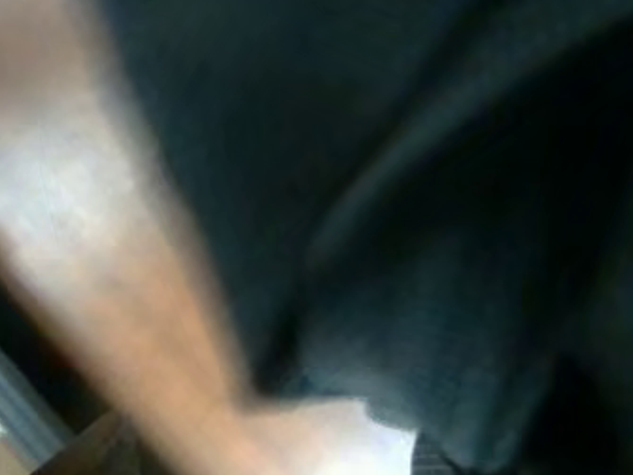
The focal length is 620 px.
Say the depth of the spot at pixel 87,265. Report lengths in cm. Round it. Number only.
21
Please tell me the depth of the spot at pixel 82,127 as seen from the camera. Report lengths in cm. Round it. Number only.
18
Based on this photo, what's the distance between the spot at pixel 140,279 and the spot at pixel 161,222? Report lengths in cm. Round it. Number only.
3
